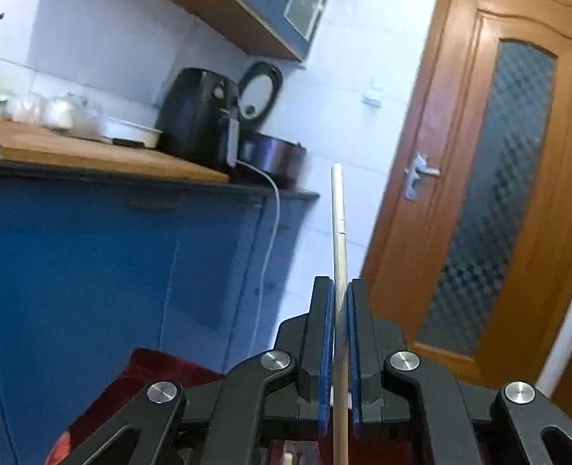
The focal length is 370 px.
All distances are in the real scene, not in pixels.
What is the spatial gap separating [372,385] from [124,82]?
4.072 feet

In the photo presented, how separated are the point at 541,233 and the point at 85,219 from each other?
55.91 inches

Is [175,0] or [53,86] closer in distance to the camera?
[53,86]

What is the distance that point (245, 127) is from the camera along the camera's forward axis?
144.9 centimetres

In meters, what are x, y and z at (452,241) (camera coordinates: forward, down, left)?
(1.282, 0.043, -0.620)

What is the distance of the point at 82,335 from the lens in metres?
0.621

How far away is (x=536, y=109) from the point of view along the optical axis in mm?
1110

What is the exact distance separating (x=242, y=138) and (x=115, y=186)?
0.789m

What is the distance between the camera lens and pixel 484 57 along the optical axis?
1.163 m

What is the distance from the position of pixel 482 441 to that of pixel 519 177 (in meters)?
1.399

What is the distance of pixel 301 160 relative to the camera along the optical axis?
1.396 m

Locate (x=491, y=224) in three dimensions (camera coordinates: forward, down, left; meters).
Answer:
(1.222, -0.017, -0.763)

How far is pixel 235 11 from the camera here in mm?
1049

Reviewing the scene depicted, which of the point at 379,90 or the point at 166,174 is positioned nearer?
the point at 166,174

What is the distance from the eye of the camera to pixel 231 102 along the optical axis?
1094 mm

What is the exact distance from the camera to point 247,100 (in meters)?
1.386

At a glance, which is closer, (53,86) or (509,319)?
(53,86)
